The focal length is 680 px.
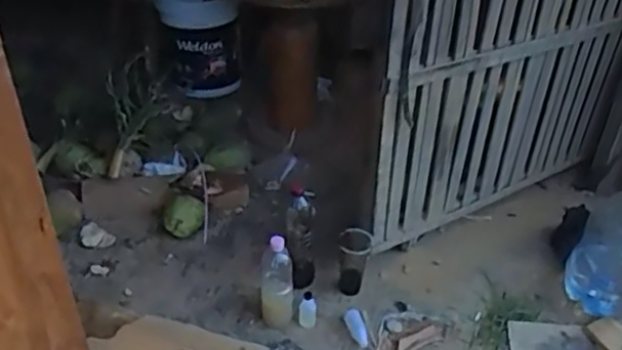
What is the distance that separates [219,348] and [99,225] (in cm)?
53.2

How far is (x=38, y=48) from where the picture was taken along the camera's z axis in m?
2.099

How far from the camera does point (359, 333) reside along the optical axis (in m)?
1.591

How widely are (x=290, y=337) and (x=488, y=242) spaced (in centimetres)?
62.9

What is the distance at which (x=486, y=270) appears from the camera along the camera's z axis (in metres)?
1.765

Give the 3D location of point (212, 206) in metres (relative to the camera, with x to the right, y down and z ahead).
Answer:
(-0.272, 0.090, 1.892)

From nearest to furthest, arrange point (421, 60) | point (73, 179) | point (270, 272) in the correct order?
point (421, 60) → point (270, 272) → point (73, 179)

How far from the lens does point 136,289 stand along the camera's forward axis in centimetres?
168.9

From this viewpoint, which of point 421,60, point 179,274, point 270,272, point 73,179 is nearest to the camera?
point 421,60

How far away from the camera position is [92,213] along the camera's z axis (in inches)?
74.75

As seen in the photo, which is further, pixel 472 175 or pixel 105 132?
pixel 105 132

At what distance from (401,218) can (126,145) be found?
32.03 inches

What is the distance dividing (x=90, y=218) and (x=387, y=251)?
0.815 m

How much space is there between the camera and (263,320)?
161.0 centimetres

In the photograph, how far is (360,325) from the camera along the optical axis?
62.80 inches

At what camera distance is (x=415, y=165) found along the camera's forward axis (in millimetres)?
1652

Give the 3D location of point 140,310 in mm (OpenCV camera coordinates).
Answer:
(-410, 330, 1635)

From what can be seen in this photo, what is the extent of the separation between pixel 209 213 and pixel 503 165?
822 millimetres

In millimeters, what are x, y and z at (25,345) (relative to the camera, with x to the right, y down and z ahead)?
(-557, 335, 1325)

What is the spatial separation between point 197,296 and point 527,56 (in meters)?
0.990

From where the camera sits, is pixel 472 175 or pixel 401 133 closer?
pixel 401 133

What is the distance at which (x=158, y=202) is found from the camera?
6.196ft

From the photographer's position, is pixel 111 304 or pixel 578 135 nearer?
pixel 111 304
